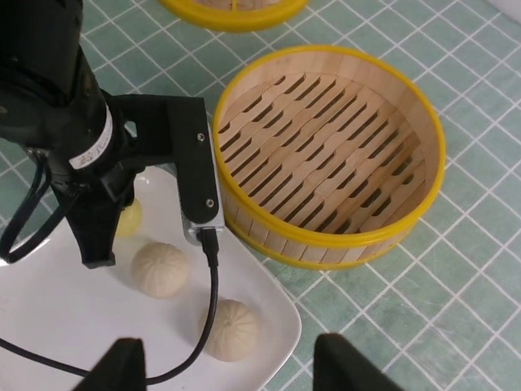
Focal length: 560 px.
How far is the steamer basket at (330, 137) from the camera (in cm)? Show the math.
Actual size ≈ 23.5 cm
Opposite edges: (319, 46), (343, 267)
Size in the image = √((343 − 319)² + (267 − 46)²) = 222 px
Depth = focal length × actual size / size in the image = 560 × 23.5 / 222 = 59.3 cm
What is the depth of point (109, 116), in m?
0.34
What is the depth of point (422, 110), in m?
0.57
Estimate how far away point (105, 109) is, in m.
0.33
